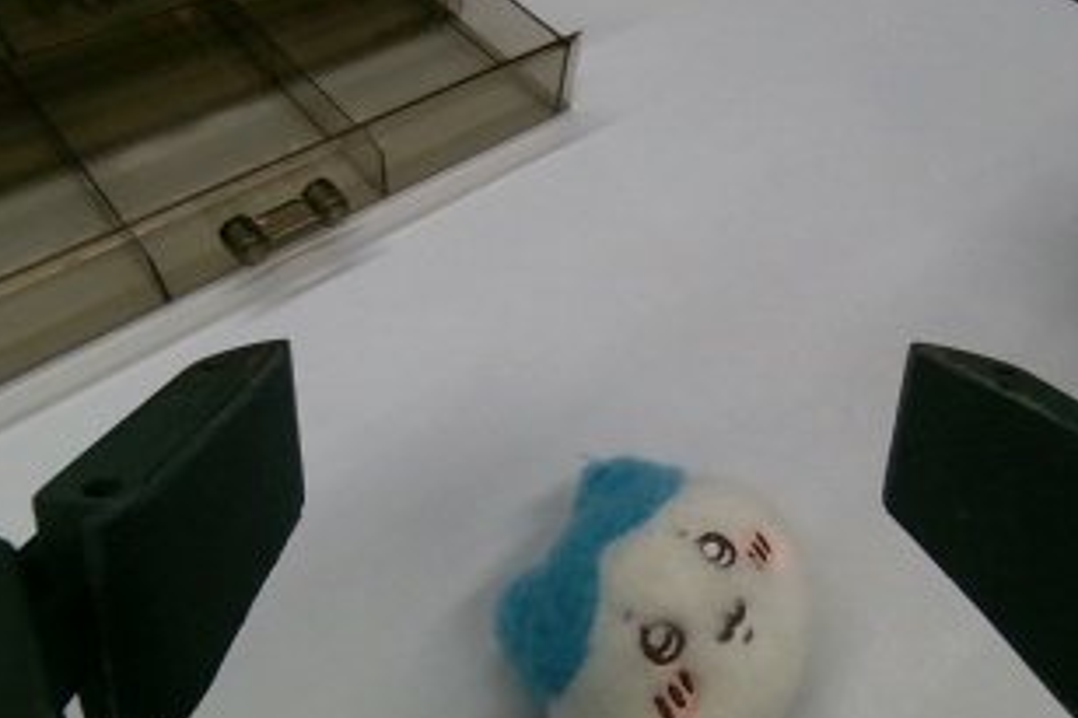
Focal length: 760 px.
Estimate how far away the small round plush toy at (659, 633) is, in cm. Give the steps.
Actual size ≈ 5.0 cm
Endpoints: (547, 559), (781, 713)
Size in the image = √((781 − 547)² + (713 − 559)²) = 280 px
Distance from the camera = focal length × actual size ÷ size in the image = 760 × 5.0 ÷ 280 = 13.6 cm
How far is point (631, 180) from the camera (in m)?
0.254
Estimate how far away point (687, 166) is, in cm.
26.1
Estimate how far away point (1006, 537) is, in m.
0.082
